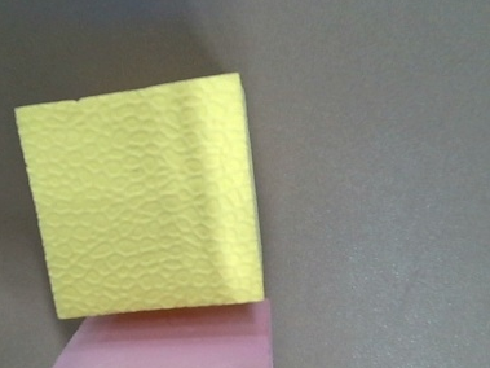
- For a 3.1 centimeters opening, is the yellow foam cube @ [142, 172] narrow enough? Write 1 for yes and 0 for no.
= 0
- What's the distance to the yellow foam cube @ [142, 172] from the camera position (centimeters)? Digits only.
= 12.8
